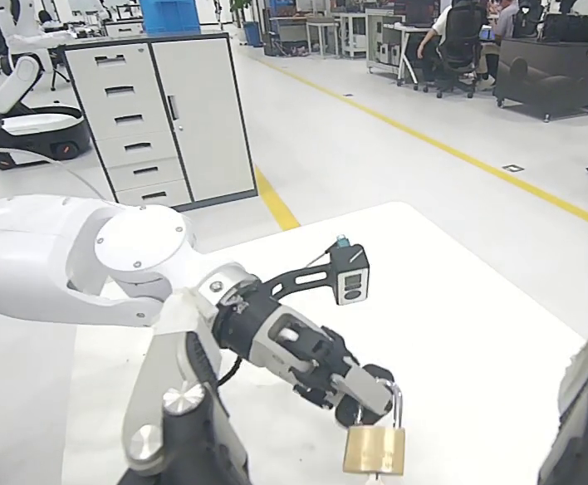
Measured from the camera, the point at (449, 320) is 503 mm away.
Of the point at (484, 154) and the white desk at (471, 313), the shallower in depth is the white desk at (471, 313).
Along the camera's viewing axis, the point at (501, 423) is 361 mm out.
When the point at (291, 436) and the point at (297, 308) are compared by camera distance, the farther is the point at (297, 308).
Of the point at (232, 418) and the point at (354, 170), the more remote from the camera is the point at (354, 170).
